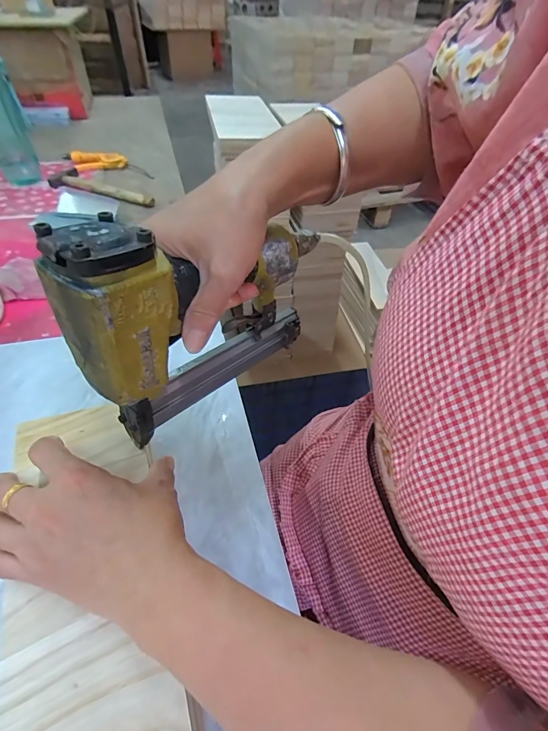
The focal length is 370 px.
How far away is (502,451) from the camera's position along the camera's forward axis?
13.1 centimetres

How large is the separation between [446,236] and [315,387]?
2.442 feet

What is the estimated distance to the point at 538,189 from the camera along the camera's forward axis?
151 millimetres

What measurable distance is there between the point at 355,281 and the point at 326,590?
22.38 inches

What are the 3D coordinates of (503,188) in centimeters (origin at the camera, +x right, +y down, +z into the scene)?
(10.1, -7.6, 16.9)

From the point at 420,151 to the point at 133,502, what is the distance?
0.33 m

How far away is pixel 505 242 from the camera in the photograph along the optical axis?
158 millimetres

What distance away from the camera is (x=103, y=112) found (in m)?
1.21

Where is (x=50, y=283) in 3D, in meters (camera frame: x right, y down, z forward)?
(-0.118, -0.042, 0.198)

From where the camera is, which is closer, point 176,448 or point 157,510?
point 157,510

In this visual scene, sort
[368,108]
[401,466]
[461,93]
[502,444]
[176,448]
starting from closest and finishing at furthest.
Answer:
[502,444] → [401,466] → [461,93] → [368,108] → [176,448]

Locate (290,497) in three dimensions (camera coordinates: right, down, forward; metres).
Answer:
(0.020, 0.156, 0.413)

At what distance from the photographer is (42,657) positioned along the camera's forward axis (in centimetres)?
19.9

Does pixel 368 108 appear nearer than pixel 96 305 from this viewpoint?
No

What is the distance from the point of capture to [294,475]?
0.42 metres

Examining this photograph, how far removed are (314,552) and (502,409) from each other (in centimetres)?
30.0

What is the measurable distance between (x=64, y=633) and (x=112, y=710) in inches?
2.08

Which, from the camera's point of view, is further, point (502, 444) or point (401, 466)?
point (401, 466)

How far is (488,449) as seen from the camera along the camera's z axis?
13.8 cm

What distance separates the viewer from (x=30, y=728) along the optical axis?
0.18 metres

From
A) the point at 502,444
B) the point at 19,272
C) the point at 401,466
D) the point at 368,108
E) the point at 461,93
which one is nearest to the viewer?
the point at 502,444

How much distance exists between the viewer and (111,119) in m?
1.20
